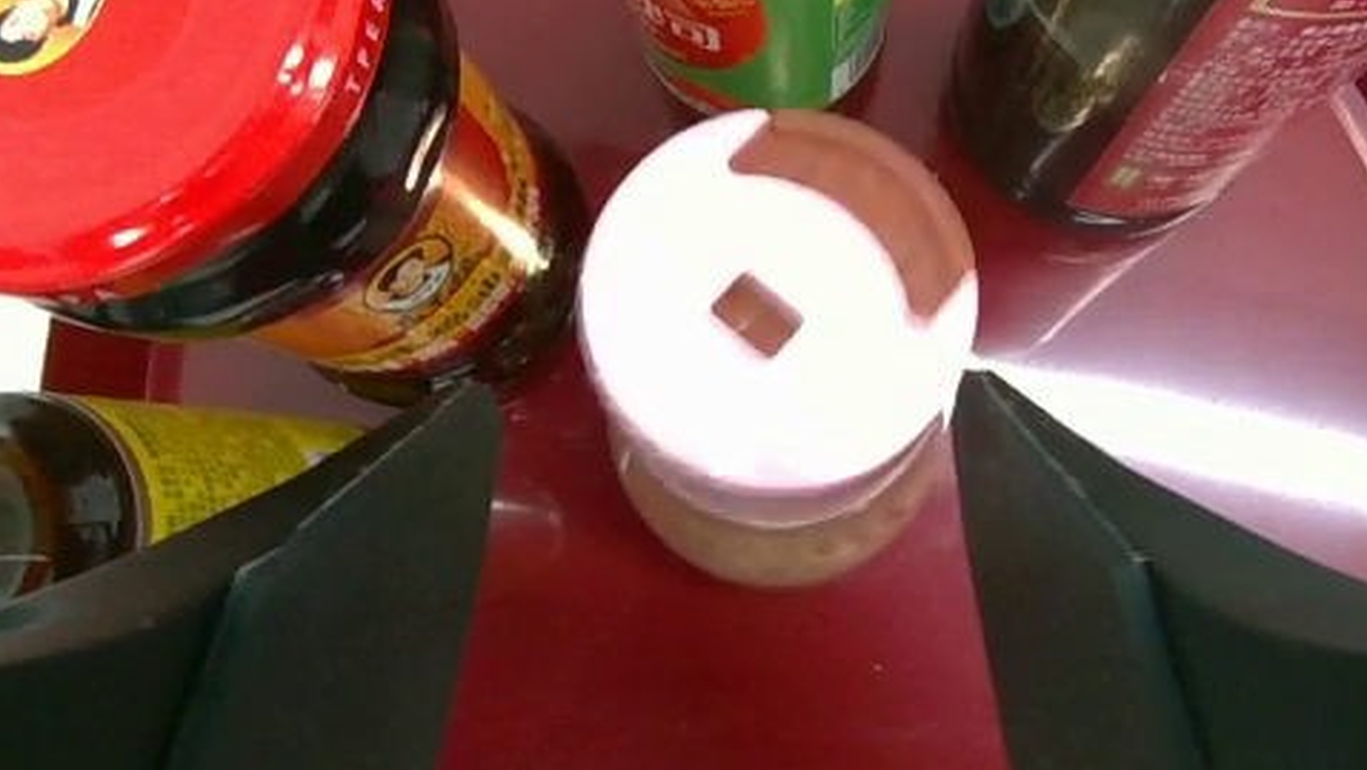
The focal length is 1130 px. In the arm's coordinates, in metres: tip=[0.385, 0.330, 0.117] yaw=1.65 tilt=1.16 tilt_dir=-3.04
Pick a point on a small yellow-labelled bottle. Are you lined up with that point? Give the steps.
Small yellow-labelled bottle: at (1, 496)
Where the gripper would land if lowered vertically: (722, 401)
Error right in the picture: about -0.076 m
Error up in the picture: about -0.013 m
Picture right, in the arm's axes = (cos(yaw), sin(yaw)) = (cos(1.65), sin(1.65)) = (-0.079, 0.997)
Picture up, in the arm's axes = (-sin(yaw), cos(yaw)) = (-0.997, -0.079)
Move = error right * picture right + error up * picture up = -0.076 * (-0.079, 0.997) + (-0.013) * (-0.997, -0.079) = (0.019, -0.075) m
Target = tip + move = (0.385, 0.330) + (0.019, -0.075) = (0.404, 0.255) m
Distance to move = sqrt(0.019^2 + (-0.075)^2) = 0.077 m
Lined up (within 0.02 m)? 0.077 >= 0.02, so no
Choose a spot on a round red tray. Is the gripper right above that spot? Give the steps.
Round red tray: at (682, 748)
Where the gripper would land if lowered vertically: (722, 401)
Error right in the picture: about -0.017 m
Error up in the picture: about -0.055 m
Picture right, in the arm's axes = (cos(yaw), sin(yaw)) = (cos(1.65), sin(1.65)) = (-0.079, 0.997)
Picture up, in the arm's axes = (-sin(yaw), cos(yaw)) = (-0.997, -0.079)
Move = error right * picture right + error up * picture up = -0.017 * (-0.079, 0.997) + (-0.055) * (-0.997, -0.079) = (0.056, -0.013) m
Target = tip + move = (0.385, 0.330) + (0.056, -0.013) = (0.441, 0.317) m
Distance to move = sqrt(0.056^2 + (-0.013)^2) = 0.057 m
Lined up (within 0.02 m)? 0.057 >= 0.02, so no
